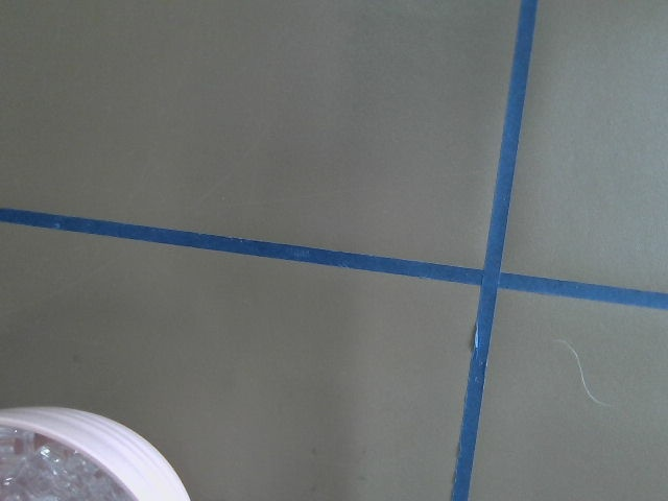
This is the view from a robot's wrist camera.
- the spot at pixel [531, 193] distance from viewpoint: 30.2 centimeters
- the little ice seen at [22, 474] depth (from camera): 28.9 centimeters
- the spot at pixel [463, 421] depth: 30.7 centimeters
